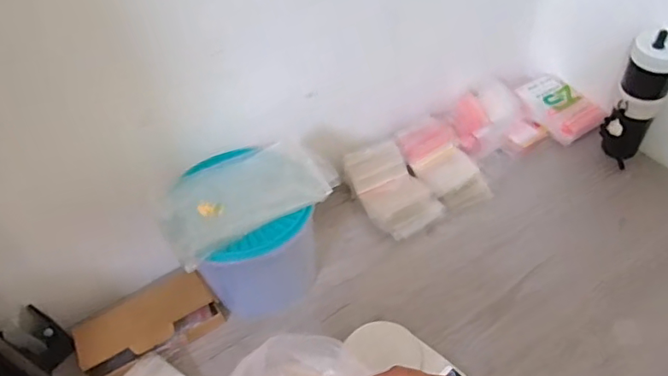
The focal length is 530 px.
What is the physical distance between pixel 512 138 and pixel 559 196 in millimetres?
163

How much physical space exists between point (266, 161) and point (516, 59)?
717 mm

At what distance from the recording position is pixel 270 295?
2.839 ft

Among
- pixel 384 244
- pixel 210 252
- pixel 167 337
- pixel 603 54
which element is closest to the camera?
pixel 210 252

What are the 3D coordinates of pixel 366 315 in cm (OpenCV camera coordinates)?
(5.5, 21.1, 85.0)

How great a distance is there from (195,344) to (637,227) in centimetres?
78.6

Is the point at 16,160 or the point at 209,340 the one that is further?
the point at 209,340

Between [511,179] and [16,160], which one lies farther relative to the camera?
[511,179]

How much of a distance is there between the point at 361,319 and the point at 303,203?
22.7cm

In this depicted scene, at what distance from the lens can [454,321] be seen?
779 mm

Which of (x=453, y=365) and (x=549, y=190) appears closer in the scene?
(x=453, y=365)

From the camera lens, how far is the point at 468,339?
762 mm

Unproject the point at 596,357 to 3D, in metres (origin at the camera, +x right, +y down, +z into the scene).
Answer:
(0.393, 0.253, 0.736)

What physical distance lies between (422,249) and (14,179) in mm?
596

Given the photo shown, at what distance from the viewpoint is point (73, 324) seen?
856 millimetres

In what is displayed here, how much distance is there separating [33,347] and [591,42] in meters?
1.14

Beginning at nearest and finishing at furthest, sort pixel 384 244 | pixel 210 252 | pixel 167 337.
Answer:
pixel 210 252 < pixel 167 337 < pixel 384 244

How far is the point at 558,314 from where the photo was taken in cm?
78.5

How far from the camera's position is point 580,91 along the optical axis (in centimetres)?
115.1

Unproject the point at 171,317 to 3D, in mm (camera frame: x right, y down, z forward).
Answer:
(-243, 200, 819)

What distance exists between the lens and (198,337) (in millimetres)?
834

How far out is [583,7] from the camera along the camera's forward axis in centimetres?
107.0

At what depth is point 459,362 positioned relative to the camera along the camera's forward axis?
2.471 ft
